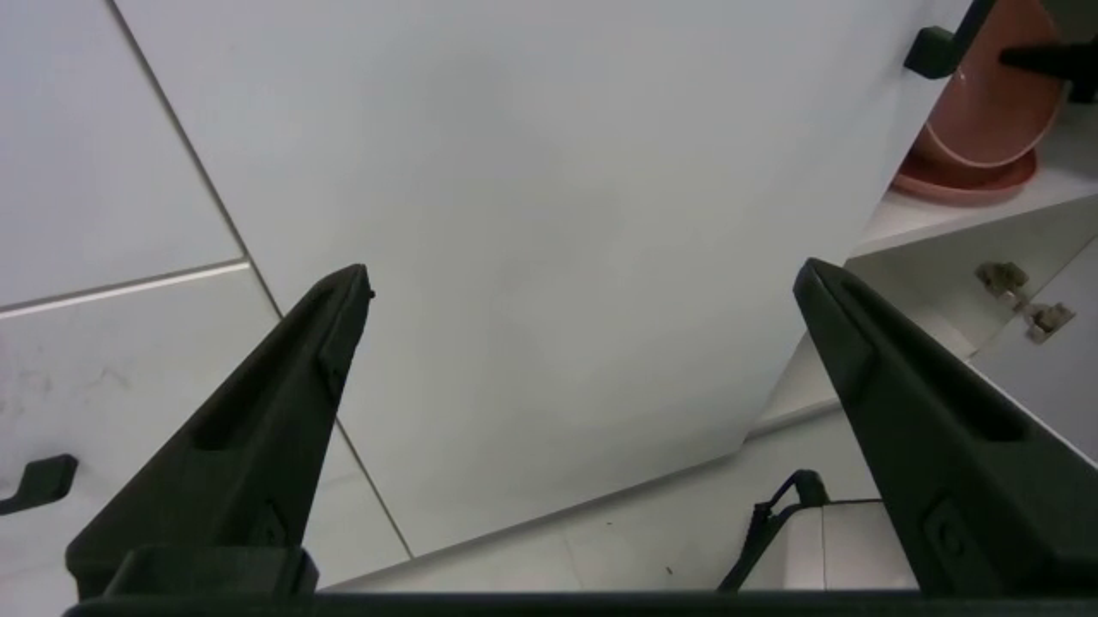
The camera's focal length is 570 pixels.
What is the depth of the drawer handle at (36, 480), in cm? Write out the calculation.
Physical span ≈ 2.2 cm
Opposite edges: (31, 461), (44, 504)
Span in the image = √((44 - 31)² + (504 - 461)²) = 45 px
Distance = focal length · physical span / span in the image = 570 · 2.2 / 45 = 27.9 cm
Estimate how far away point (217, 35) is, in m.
0.160
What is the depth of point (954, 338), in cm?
73.2
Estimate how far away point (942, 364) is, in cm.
9.5
